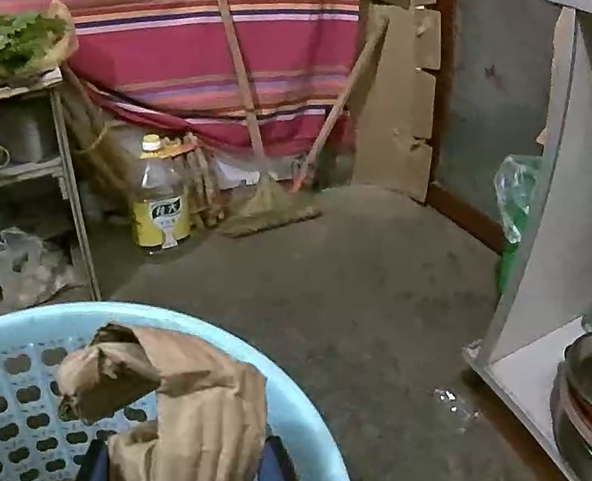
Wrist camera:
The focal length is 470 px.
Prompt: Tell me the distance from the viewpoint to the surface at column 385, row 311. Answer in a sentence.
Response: The surface at column 385, row 311 appears at a camera distance of 1124 mm.

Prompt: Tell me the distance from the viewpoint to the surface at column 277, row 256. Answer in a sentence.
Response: The surface at column 277, row 256 appears at a camera distance of 1292 mm.

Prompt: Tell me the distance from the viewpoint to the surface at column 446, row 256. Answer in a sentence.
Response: The surface at column 446, row 256 appears at a camera distance of 1386 mm.

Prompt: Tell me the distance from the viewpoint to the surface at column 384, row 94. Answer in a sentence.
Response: The surface at column 384, row 94 appears at a camera distance of 1608 mm.

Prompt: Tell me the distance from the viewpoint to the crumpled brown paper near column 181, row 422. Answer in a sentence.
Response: The crumpled brown paper near column 181, row 422 appears at a camera distance of 97 mm.

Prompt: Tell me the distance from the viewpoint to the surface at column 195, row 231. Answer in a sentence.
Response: The surface at column 195, row 231 appears at a camera distance of 1338 mm.

